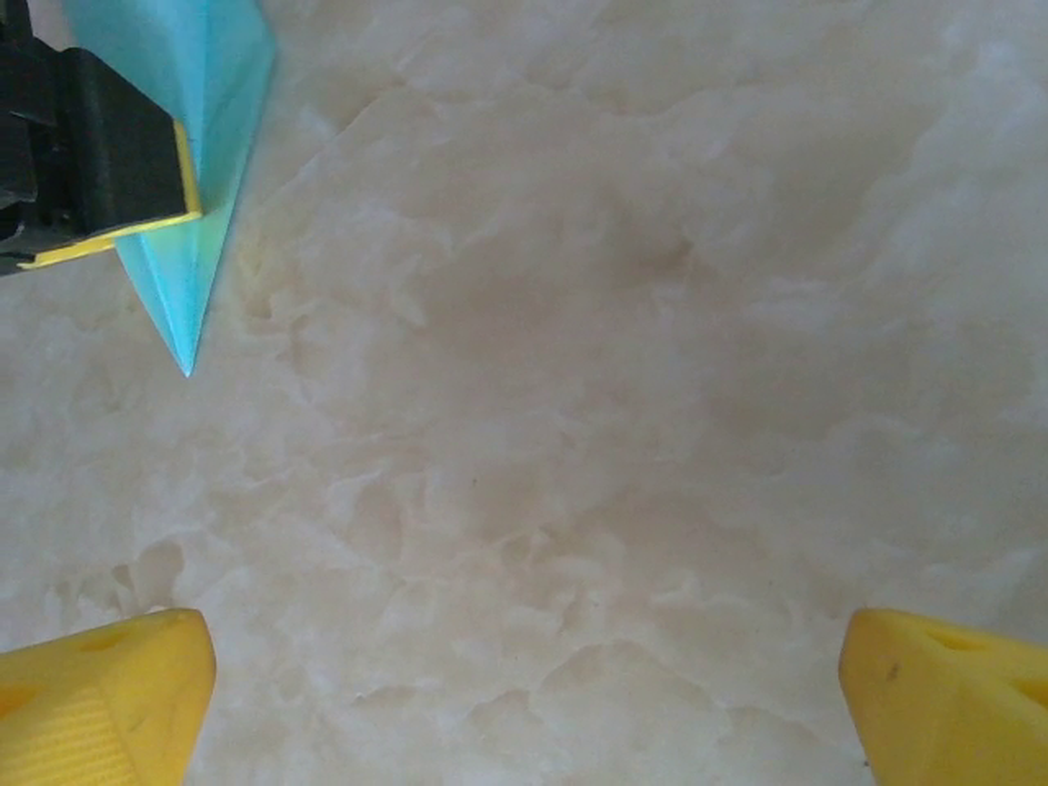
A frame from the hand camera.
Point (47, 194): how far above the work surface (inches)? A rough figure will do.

~3 in

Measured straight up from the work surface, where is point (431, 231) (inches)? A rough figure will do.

~0 in

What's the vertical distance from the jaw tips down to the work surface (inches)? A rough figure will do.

~3 in

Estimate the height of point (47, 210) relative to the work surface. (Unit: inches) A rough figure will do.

~3 in

